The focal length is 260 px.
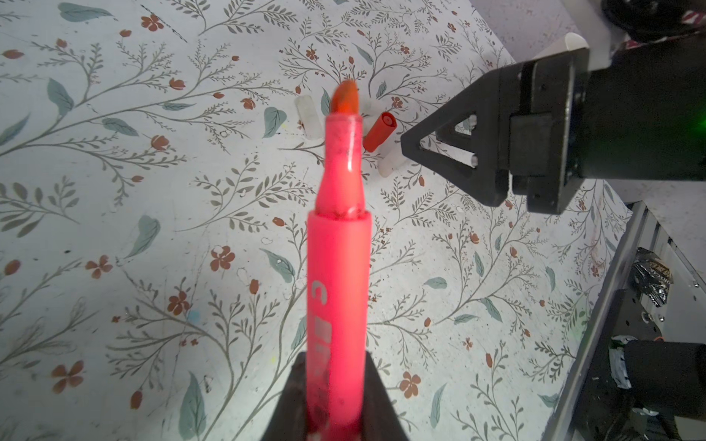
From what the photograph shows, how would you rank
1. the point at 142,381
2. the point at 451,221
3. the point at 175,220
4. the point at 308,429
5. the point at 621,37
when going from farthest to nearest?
the point at 451,221 > the point at 175,220 > the point at 142,381 > the point at 621,37 > the point at 308,429

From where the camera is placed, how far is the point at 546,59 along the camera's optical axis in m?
0.11

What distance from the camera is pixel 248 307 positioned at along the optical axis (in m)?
0.17

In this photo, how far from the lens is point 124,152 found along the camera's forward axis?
0.553 ft

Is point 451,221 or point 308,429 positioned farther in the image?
point 451,221

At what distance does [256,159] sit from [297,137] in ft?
0.14

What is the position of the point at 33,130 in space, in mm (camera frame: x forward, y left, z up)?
(150, 207, 55)

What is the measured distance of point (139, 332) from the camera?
14.4 centimetres

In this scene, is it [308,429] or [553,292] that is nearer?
[308,429]

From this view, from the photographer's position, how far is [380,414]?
6.4 cm

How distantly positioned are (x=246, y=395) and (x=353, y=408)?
0.13 m

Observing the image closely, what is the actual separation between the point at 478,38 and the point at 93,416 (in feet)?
1.93

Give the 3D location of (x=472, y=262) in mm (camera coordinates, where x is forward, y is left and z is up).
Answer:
(272, -122, -40)

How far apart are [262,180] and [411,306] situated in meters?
0.16

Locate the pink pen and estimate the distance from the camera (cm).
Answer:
[339, 250], 5.4 cm

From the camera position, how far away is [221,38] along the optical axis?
22.9 cm

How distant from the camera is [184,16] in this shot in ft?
0.72

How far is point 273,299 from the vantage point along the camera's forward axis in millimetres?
181
